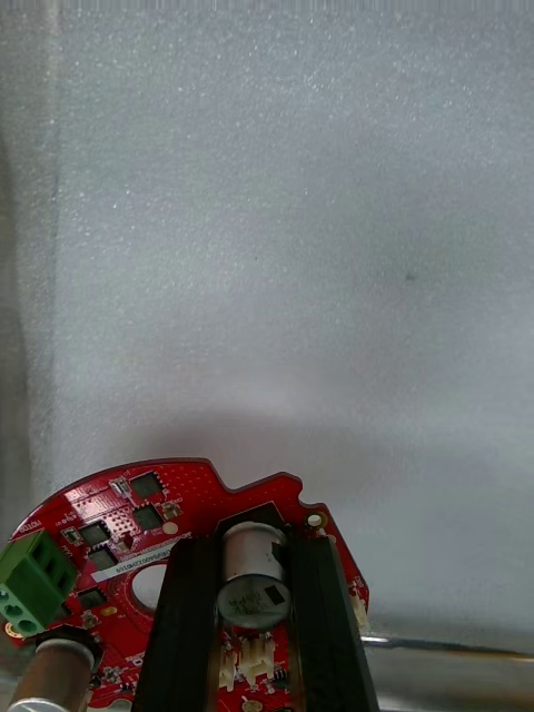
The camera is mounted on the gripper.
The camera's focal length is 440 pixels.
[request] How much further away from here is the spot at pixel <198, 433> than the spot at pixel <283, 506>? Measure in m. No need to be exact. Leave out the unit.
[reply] 0.04
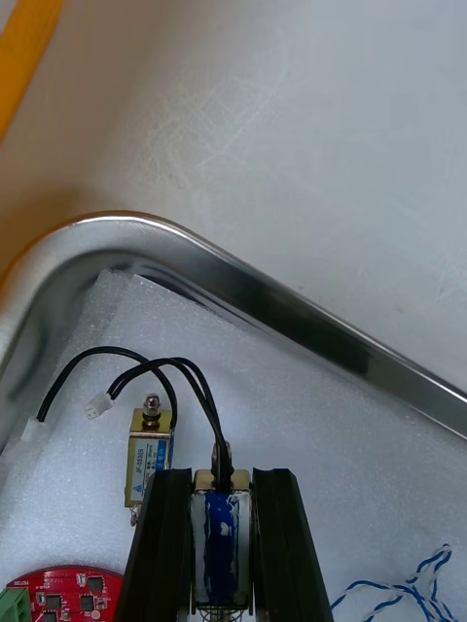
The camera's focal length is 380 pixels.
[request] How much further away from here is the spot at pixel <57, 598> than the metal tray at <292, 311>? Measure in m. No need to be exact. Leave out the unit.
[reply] 0.05
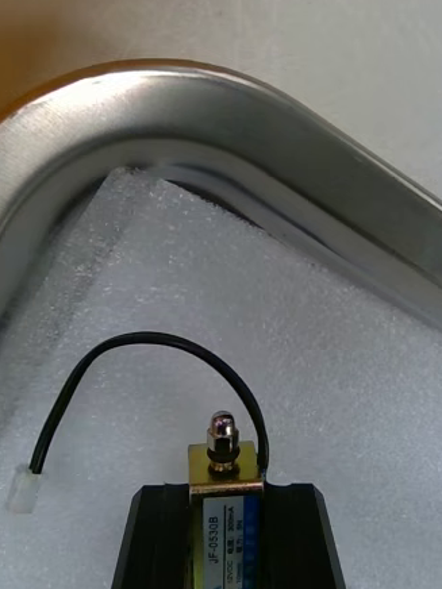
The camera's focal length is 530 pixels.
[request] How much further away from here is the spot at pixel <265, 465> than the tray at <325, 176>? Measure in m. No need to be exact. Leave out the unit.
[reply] 0.05
